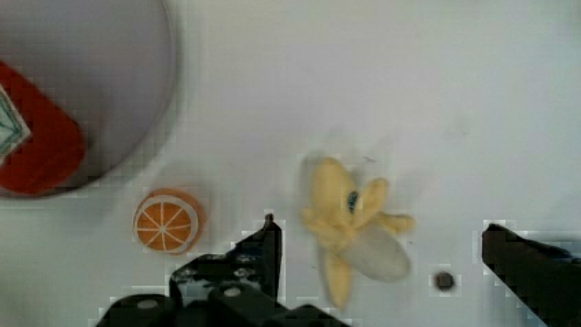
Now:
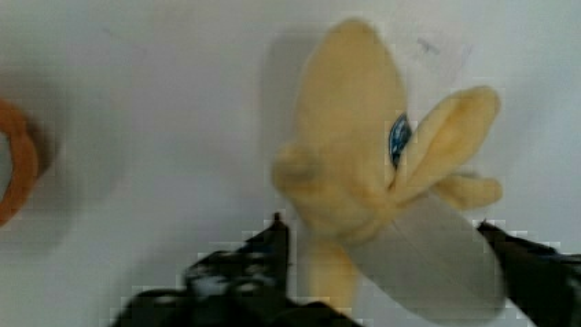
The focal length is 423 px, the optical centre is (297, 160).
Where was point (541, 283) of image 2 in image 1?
on the gripper
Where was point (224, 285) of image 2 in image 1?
on the gripper
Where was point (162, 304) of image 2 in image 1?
on the gripper
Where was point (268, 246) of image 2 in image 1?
on the gripper
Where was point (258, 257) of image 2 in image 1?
on the gripper
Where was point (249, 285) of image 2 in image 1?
on the gripper
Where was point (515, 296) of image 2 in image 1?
on the gripper
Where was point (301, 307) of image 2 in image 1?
on the gripper
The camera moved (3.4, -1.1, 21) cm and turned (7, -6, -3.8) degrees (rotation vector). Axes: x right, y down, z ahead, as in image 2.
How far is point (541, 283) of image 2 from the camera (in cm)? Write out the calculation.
Match in image 1: it moves with the camera, so can't triangulate
Depth by eye ≈ 12.5 cm
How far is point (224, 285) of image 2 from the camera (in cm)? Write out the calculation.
Match in image 1: it moves with the camera, so can't triangulate
Depth by eye ≈ 11.0 cm
